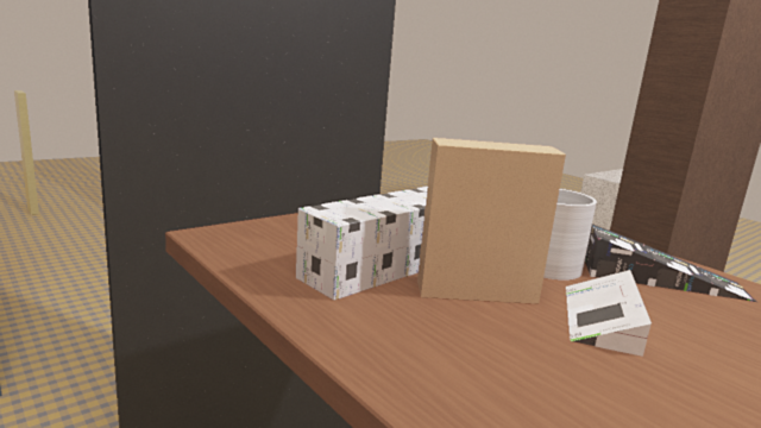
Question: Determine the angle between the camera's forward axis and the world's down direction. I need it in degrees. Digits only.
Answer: 73

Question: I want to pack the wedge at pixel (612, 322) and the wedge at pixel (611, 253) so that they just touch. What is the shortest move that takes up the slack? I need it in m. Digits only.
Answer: 0.050

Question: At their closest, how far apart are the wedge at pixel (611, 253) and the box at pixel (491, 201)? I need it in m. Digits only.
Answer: 0.107

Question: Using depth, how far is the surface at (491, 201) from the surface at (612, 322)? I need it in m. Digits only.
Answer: 0.165

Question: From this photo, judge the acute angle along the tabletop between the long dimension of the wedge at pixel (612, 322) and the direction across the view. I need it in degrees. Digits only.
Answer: 73

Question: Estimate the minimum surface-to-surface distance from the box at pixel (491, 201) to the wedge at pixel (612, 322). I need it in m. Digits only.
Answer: 0.031

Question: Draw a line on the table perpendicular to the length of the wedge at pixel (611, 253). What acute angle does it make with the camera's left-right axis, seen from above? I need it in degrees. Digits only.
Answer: 78

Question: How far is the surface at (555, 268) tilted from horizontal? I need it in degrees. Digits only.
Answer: 90

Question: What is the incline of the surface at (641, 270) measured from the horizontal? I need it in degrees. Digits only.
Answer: 90

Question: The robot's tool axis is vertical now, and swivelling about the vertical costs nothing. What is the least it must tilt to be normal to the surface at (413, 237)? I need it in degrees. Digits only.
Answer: 90

